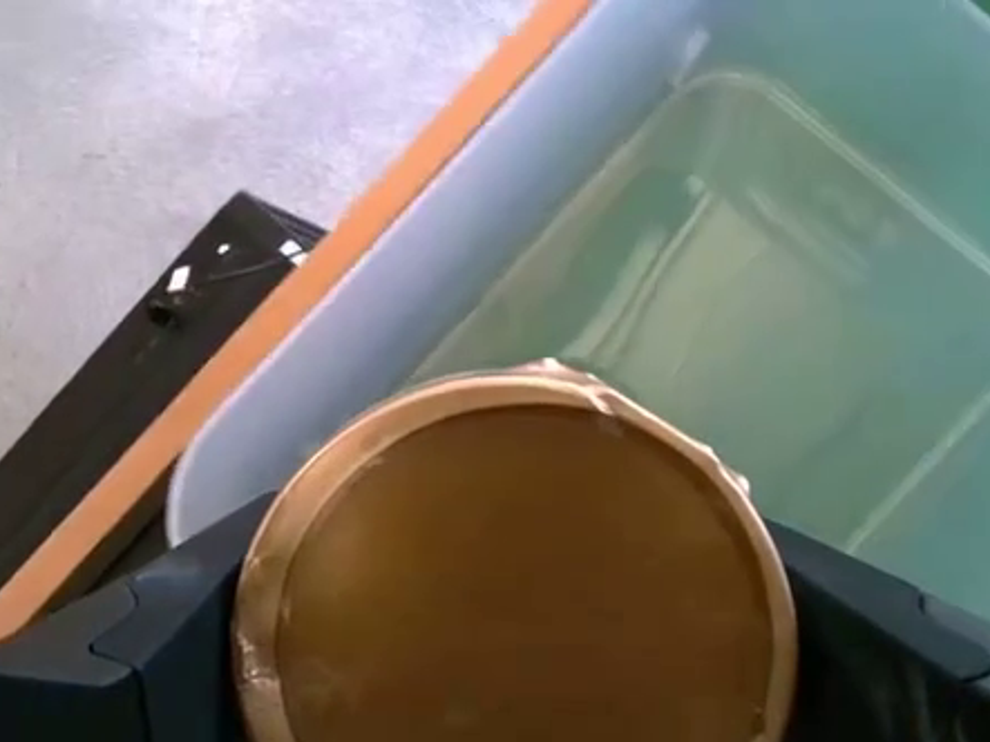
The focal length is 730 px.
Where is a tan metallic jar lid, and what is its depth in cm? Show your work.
Pixel: (515, 622)
Edges: (240, 583), (785, 583)
Size in pixels = 785 - 240 = 545 px
Actual size ~ 5.9 cm
Distance = focal length * actual size / size in pixels = 730 * 5.9 / 545 = 7.9 cm
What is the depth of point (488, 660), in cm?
8.5
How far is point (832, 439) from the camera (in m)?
0.192
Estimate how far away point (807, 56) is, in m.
0.184
